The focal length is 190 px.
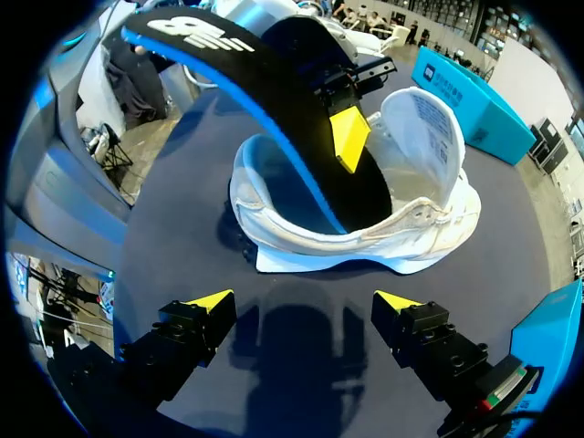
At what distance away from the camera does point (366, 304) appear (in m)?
0.18

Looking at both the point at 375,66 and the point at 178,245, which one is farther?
the point at 178,245

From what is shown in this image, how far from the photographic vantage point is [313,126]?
0.10m

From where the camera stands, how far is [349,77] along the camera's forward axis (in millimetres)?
128

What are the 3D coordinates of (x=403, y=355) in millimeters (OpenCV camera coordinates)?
(44, 58, 62)

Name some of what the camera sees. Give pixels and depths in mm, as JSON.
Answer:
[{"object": "shoe", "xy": [410, 227], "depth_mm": 131}]

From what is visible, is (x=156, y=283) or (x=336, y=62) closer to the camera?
(x=336, y=62)

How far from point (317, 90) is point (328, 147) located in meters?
0.08

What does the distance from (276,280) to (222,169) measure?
0.564 feet

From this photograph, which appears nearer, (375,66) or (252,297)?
(375,66)

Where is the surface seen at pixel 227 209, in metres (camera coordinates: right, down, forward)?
(-0.094, -0.018, 0.220)

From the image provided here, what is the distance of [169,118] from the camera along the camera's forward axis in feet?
5.19

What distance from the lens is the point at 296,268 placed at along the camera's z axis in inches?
7.31

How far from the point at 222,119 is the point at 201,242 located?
0.24 m

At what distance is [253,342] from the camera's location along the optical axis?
0.16 m

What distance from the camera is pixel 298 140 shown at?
0.296 ft

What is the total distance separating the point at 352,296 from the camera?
181 mm

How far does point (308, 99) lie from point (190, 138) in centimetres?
29.3
